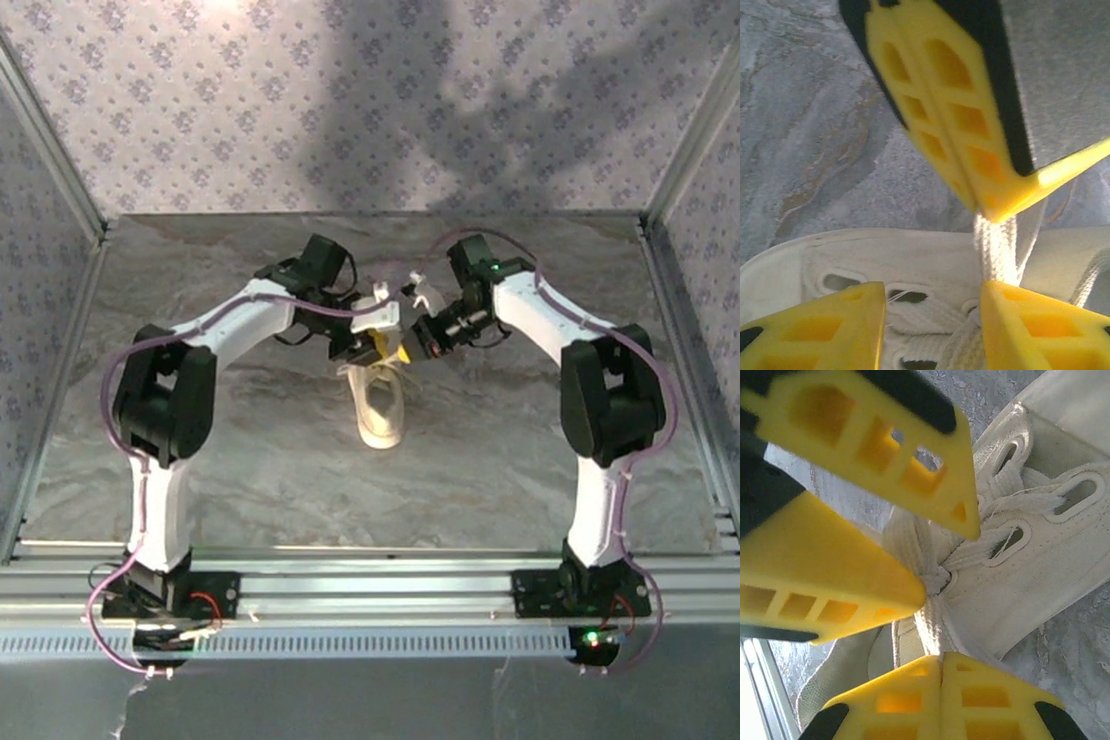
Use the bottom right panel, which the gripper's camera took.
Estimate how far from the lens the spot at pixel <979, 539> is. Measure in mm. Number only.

123

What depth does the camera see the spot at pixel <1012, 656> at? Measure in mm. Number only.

179

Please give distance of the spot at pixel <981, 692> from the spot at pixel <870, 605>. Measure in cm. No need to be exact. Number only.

4

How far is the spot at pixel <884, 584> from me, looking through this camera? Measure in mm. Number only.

100

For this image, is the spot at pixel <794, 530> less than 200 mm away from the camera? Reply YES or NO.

YES

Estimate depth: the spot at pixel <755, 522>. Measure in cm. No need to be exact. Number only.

9

